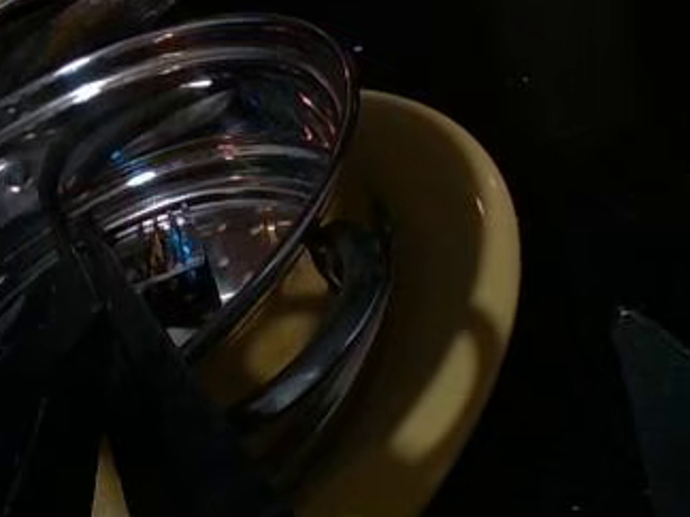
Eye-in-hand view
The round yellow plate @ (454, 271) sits 0.18 m from the camera.
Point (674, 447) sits 0.09 m from the camera.
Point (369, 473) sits 0.15 m from the camera.
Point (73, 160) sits 0.23 m from the camera.
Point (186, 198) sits 0.22 m from the camera.
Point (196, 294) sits 0.20 m from the camera.
